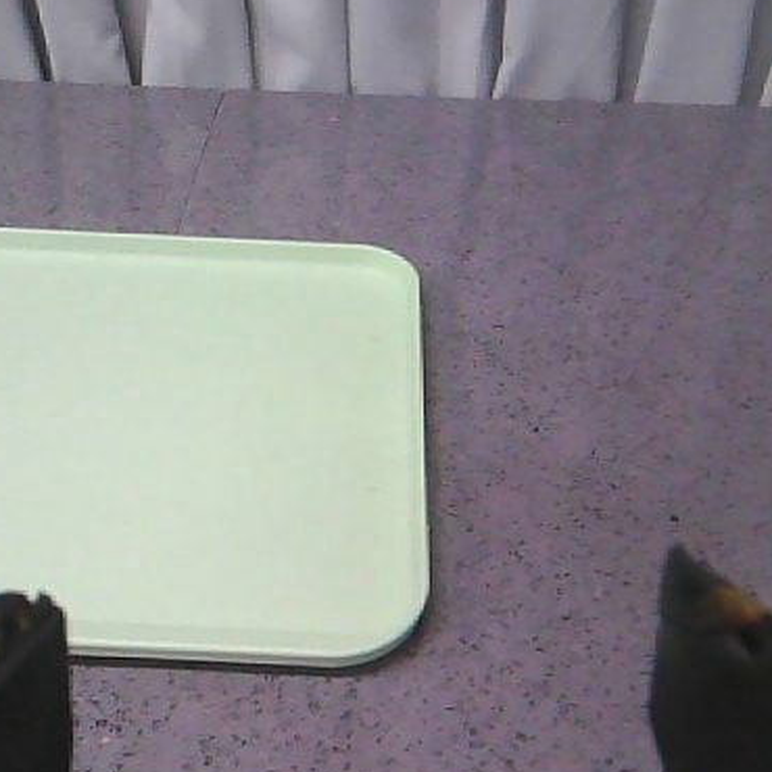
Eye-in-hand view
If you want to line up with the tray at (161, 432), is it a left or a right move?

left

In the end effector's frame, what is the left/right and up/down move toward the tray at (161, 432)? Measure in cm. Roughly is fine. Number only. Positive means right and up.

(-8, -11)

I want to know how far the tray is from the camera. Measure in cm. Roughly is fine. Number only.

44

